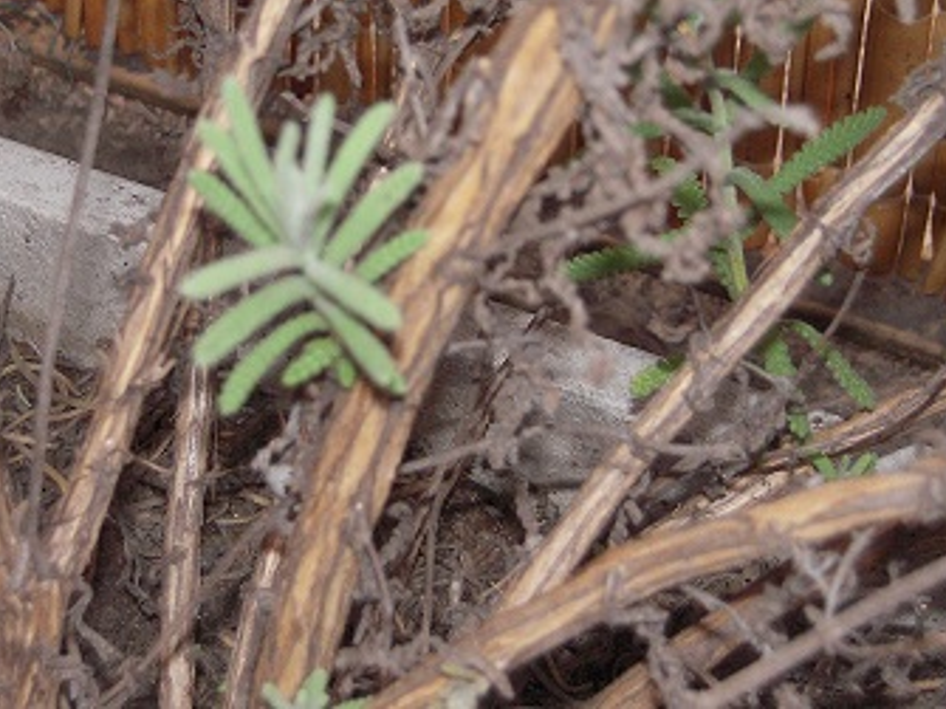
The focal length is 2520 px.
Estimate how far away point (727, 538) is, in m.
0.357
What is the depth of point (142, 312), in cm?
40.0
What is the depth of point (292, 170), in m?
0.320
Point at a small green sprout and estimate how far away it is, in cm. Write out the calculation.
Position in the image: (300, 249)
Opposite edges: (303, 379), (317, 100)
Size in pixels = √((317 - 303)² + (379 - 100)²) = 279 px
Physical size ≈ 3.7 cm
Distance from the camera = focal length × physical size / size in pixels = 2520 × 3.7 / 279 = 33.4 cm
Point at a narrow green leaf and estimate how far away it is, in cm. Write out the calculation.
Position in the image: (247, 136)
Opposite edges: (227, 80), (266, 196)
Size in pixels = √((266 - 227)² + (196 - 80)²) = 122 px
Physical size ≈ 1.6 cm
Distance from the camera = focal length × physical size / size in pixels = 2520 × 1.6 / 122 = 33.0 cm
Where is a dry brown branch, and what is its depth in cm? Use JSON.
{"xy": [919, 405], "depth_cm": 43.3}
